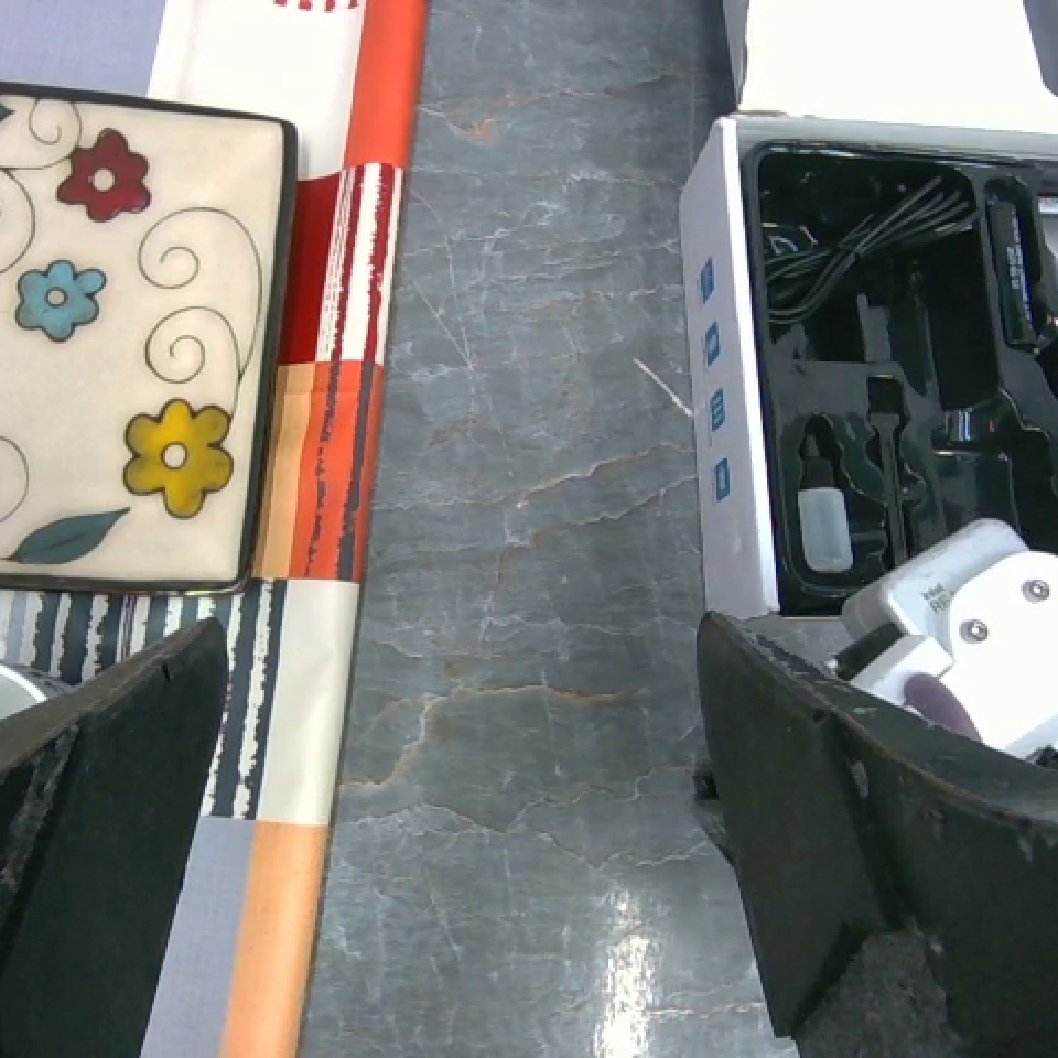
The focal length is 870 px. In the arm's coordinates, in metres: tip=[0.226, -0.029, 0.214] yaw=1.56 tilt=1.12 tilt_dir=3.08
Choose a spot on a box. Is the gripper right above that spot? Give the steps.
Box: pixel (979, 82)
Where the gripper would land: (414, 699)
Offset right in the image ≈ 0.239 m
Offset up in the image ≈ 0.258 m
Image right, in the arm's axes = (cos(yaw), sin(yaw)) = (cos(1.56), sin(1.56)) = (0.011, 1.000)
Image up, in the arm's axes = (-sin(yaw), cos(yaw)) = (-1.000, 0.011)
Move = offset right * image right + offset up * image up = 0.239 * (0.011, 1.000) + 0.258 * (-1.000, 0.011) = (-0.255, 0.242) m
Target = tip + move = (0.226, -0.029) + (-0.255, 0.242) = (-0.029, 0.213) m
Distance to move = sqrt((-0.255)^2 + 0.242^2) = 0.352 m
Lined up (within 0.02 m)? 0.352 >= 0.02, so no
